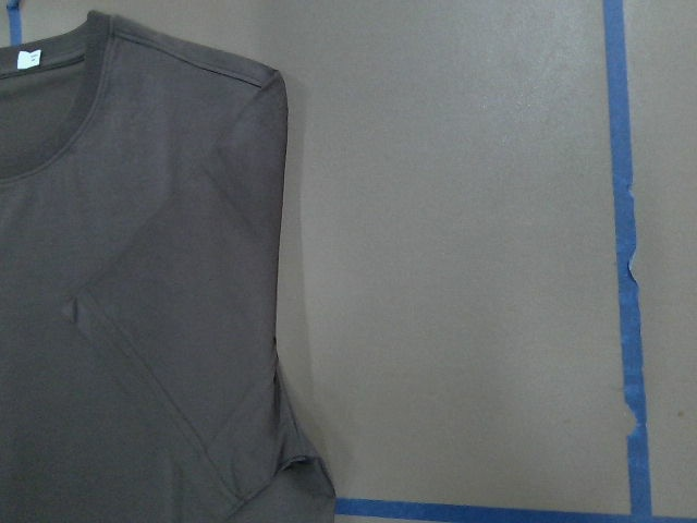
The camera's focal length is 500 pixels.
Work out how far the spot at pixel [627, 481] is from the camera's viewpoint. Give it in mm. Roughly is fine.
=> 261 millimetres from the camera.
how much behind the spot at pixel [474, 405] is the spot at pixel [98, 500]
Give it in mm. Roughly is fine.
=> The gap is 48 millimetres.
What depth does the camera see the spot at pixel [478, 153] at, in mm? Roughly is fine.
=> About 289 millimetres.
how far away is the spot at pixel [355, 199] from the camera in this shot
Give it in mm. Roughly is fine.
=> The depth is 304 millimetres.
Give me the range from the camera to the spot at pixel [195, 364]. Give it in mm. Roughly is fine.
=> The camera is 319 millimetres from the spot at pixel [195, 364].
